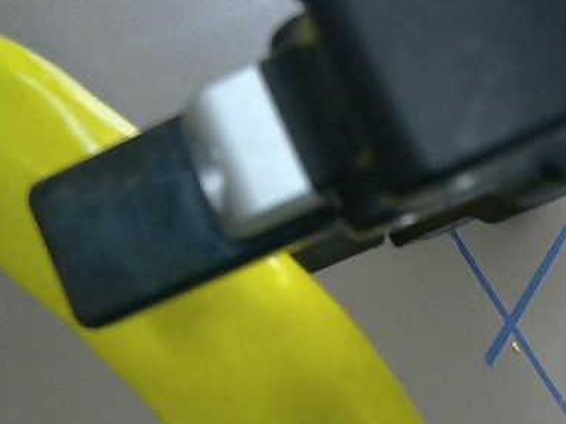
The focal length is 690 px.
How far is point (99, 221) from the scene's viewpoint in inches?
3.61

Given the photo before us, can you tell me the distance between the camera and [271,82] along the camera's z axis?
86 mm

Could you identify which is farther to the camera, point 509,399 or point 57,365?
point 509,399

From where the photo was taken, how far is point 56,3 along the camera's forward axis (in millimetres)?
399

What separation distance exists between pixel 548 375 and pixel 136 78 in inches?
16.07

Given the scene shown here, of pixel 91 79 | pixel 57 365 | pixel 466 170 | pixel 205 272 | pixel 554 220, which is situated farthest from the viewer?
pixel 554 220

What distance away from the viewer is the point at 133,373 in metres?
0.12

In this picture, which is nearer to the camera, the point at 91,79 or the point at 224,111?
the point at 224,111

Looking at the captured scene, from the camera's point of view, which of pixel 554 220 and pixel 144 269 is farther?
pixel 554 220

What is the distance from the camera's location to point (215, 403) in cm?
11.7

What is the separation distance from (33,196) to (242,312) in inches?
1.58

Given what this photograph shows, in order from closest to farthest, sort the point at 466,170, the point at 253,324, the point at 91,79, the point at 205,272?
the point at 466,170 < the point at 205,272 < the point at 253,324 < the point at 91,79

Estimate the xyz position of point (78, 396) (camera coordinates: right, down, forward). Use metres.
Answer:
(-0.094, 0.085, 0.319)

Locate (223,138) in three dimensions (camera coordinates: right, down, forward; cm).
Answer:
(-0.7, -0.9, 8.7)

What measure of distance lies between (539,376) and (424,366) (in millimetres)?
147

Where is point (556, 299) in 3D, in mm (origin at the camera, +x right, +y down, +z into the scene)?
(251, 80, 623)

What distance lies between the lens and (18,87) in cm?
12.7

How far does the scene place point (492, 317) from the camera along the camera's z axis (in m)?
0.55

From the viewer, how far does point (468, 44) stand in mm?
69

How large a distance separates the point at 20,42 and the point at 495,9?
0.35 meters

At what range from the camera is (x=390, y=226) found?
0.09 m

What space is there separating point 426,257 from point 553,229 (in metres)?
0.21

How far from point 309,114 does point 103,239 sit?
0.103ft
